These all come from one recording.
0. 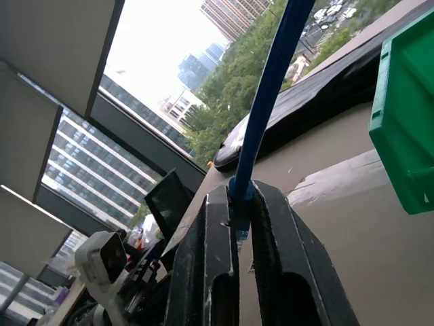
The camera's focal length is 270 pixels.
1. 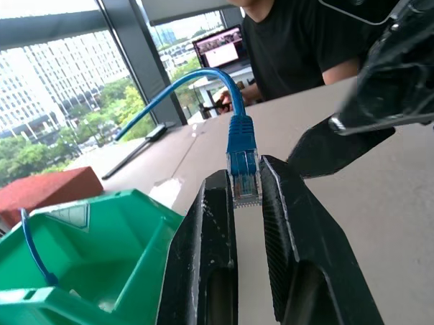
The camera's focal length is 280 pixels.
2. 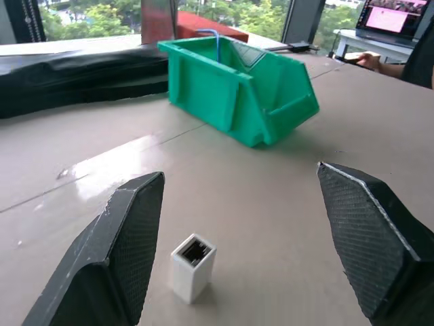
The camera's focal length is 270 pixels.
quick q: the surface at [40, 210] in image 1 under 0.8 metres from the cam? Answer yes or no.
yes

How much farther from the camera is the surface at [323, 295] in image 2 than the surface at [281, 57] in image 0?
0.104 metres

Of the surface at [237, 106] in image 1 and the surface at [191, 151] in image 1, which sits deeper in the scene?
the surface at [191, 151] in image 1

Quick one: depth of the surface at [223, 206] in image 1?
0.073 metres

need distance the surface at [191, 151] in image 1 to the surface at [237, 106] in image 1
0.421 metres

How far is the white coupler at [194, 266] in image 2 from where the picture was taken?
0.142 metres

